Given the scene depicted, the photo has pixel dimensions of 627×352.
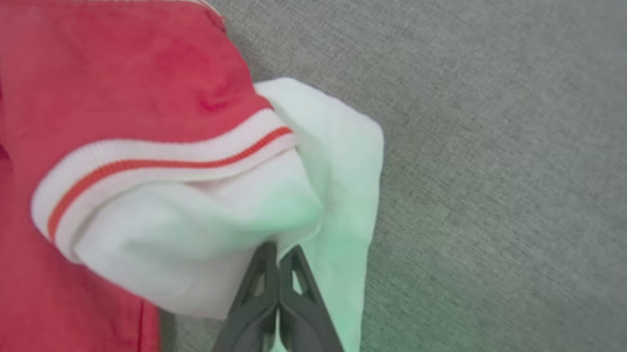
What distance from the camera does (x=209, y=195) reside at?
78 millimetres

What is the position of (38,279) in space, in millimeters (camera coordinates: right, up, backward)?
(-83, -31, -90)

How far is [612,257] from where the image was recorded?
14.3cm

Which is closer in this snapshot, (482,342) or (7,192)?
(7,192)

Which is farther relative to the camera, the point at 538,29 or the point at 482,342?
the point at 538,29

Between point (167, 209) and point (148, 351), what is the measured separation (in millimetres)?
59

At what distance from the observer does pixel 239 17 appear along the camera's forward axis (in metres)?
0.15

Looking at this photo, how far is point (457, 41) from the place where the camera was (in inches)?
6.25

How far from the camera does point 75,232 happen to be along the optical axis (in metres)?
0.07

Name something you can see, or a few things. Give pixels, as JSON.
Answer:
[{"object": "sleeve fabric", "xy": [215, 233]}]

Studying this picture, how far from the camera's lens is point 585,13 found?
178 mm

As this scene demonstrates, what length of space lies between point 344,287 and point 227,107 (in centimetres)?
7.0

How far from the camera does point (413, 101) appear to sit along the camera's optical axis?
0.15 meters

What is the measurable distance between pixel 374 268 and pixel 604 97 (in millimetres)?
131

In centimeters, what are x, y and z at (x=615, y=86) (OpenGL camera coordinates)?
(13.5, 4.0, -16.7)

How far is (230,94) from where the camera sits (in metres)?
0.09

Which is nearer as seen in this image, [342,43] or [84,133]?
[84,133]

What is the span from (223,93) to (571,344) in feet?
0.50
